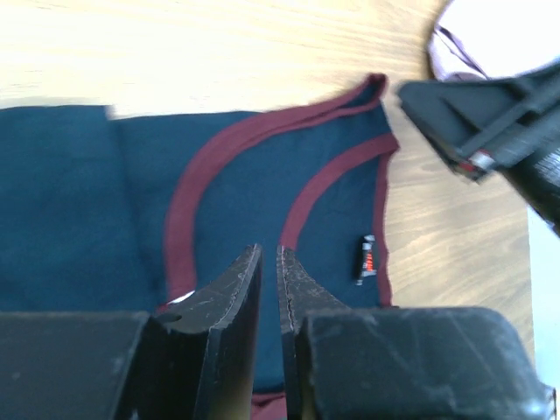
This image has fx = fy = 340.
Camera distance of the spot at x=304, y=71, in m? 0.299 m.
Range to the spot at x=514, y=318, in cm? 52.9 cm.
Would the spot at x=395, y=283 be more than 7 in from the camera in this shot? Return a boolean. True
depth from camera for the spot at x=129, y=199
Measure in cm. 22.0 cm.
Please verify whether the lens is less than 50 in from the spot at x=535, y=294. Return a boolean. True
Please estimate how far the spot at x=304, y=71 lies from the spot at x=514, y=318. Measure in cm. 50.2 cm.
